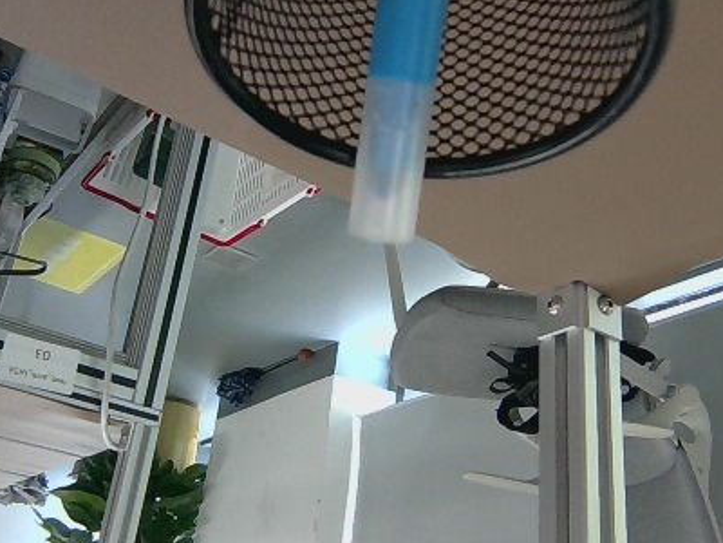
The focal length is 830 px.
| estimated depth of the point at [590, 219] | 39.3 centimeters |
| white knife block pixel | No white knife block in this image |
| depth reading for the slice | Not in view |
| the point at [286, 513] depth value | 293.6 centimeters |
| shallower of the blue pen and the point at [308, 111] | The blue pen |
